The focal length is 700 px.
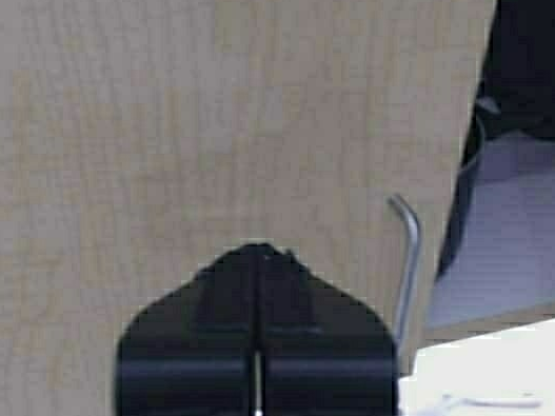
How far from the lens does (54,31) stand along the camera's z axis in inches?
10.17

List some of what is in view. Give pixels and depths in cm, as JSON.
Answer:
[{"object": "pot", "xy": [460, 205], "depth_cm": 48.3}]

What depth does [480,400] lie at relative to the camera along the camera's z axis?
2.509 ft

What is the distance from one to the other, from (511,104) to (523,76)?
0.029 metres

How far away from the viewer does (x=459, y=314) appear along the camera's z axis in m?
0.441

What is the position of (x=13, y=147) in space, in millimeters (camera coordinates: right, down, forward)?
(-104, -24, 274)

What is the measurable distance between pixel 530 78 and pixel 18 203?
21.23 inches

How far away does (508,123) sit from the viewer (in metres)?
0.670

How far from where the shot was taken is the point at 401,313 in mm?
360

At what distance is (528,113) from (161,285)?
1.574 feet

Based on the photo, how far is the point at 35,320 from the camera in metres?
0.315

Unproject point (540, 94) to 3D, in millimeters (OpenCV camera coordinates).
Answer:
(253, -109, 682)

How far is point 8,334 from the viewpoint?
315 mm

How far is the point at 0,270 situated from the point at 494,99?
539mm

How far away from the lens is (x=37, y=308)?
0.313 m
